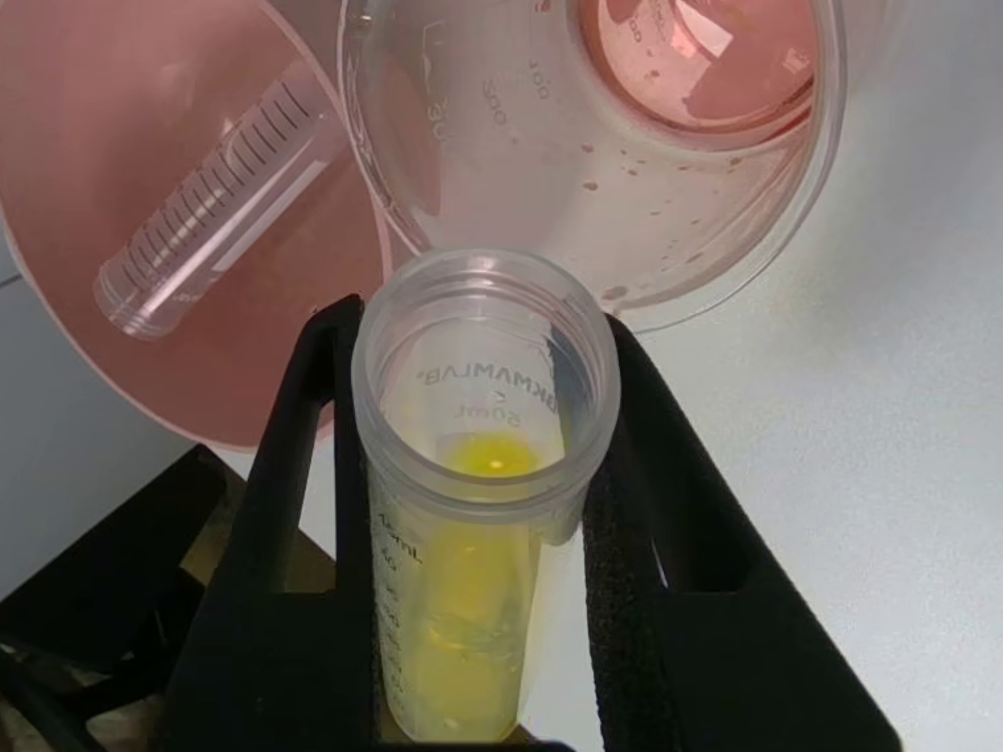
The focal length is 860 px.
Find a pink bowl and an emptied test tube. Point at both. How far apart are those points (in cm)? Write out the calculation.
Pink bowl: at (151, 25), depth ≈ 26.2 cm
Emptied test tube: at (280, 145), depth ≈ 24.6 cm
Offset in the image plane ≈ 5.8 cm
Depth offset = 26.2 - 24.6 = 1.6 cm
Distance = √(offset in the image plane² + depth offset²) = √(5.8² + 1.6²) = 6.0 cm
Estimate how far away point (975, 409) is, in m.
0.22
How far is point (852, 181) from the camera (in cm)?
21.2
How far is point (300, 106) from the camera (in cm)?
24.0
